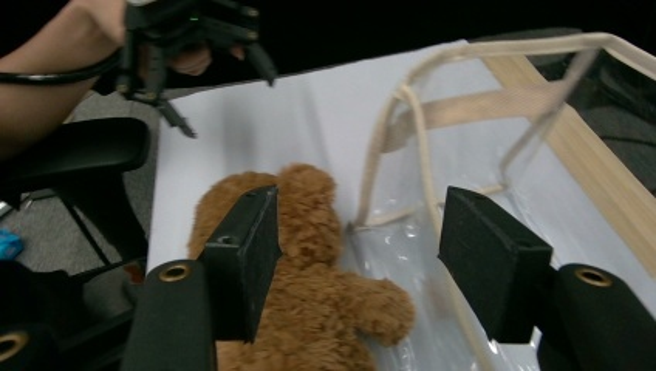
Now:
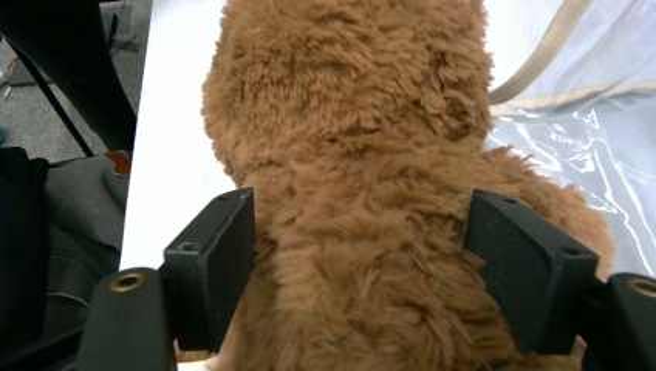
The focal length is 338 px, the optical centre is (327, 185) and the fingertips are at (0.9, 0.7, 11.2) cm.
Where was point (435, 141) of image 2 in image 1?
[291, 271]
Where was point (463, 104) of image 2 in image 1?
[312, 248]
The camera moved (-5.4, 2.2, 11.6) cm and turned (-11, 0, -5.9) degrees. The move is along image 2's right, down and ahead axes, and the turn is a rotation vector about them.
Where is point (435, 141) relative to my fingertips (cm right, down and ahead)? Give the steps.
Match in image 1: (291, 271)
Lens distortion: small
With the camera's turn undone = (291, 271) rotated by (11, 0, 5.9) degrees = (287, 200)
Disparity in x = 287 - 435 = -148 px
Pixels from centre = 287 - 327 = -40 px
Depth = (focal length × move right - pixels from centre × move ahead) / disparity = (338 × (-5.4) - (-40) × 11.6) / (-148) = (-1825.2 - (-464)) / (-148) = -1361.2 / (-148) = 9.2 cm
Right of the camera = (x - centre x) × depth / focal length = (435 - 327) × 9.2 / 338 = 2.9 cm
Down from the camera = (y - centre y) × depth / focal length = (141 - 185) × 9.2 / 338 = -1.2 cm
From the fingertips = (right, down, depth) - fingertips = (2.9, -1.2, 9.2) - (0.9, 0.7, 11.2) = (2.0, -1.9, -2.0) cm
Between the fingers? no
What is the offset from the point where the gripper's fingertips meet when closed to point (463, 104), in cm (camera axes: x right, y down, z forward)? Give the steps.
Match in image 1: (312, 248)
Lens distortion: small
With the camera's turn undone = (312, 248) rotated by (11, 0, 5.9) degrees = (309, 181)
Disparity in x = 309 - 463 = -154 px
Pixels from centre = 309 - 327 = -18 px
Depth = (focal length × move right - pixels from centre × move ahead) / disparity = (338 × (-5.4) - (-18) × 11.6) / (-154) = (-1825.2 - (-208.8)) / (-154) = -1616.4 / (-154) = 10.5 cm
Right of the camera = (x - centre x) × depth / focal length = (463 - 327) × 10.5 / 338 = 4.2 cm
Down from the camera = (y - centre y) × depth / focal length = (104 - 185) × 10.5 / 338 = -2.5 cm
From the fingertips = (right, down, depth) - fingertips = (4.2, -2.5, 10.5) - (0.9, 0.7, 11.2) = (3.3, -3.2, -0.7) cm
Between the fingers? no
